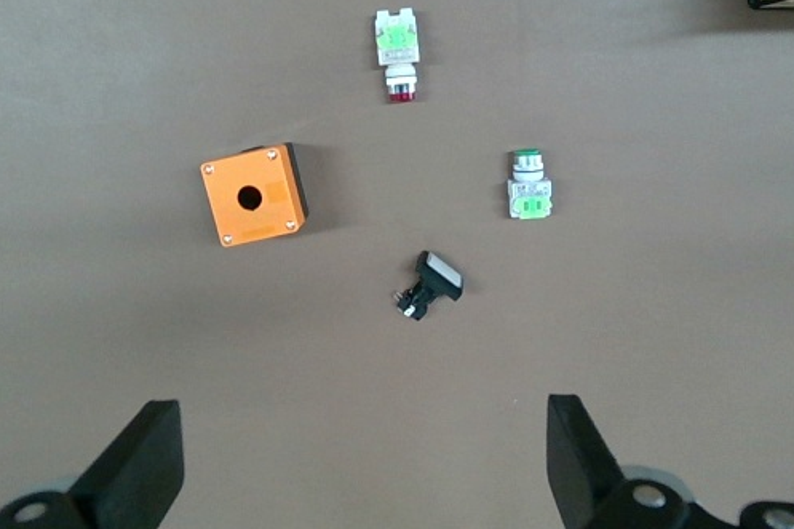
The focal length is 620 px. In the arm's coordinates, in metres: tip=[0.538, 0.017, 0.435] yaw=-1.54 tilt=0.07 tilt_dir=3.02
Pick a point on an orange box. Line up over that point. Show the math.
Orange box: pixel (254, 190)
Spot straight below the gripper: (401, 171)
Offset right in the picture ~ -0.130 m
Offset up in the picture ~ -0.008 m
Picture right, in the arm's axes = (cos(yaw), sin(yaw)) = (cos(-1.54), sin(-1.54)) = (0.031, -1.000)
Picture up, in the arm's axes = (-sin(yaw), cos(yaw)) = (1.000, 0.031)
Move = offset right * picture right + offset up * picture up = -0.130 * (0.031, -1.000) + (-0.008) * (1.000, 0.031) = (-0.012, 0.130) m
Goal = tip + move = (0.538, 0.017) + (-0.012, 0.130) = (0.526, 0.147) m
Length of the move = sqrt((-0.012)**2 + 0.130**2) = 0.131 m
Lined up already (within 0.02 m)? 0.131 >= 0.02, so no
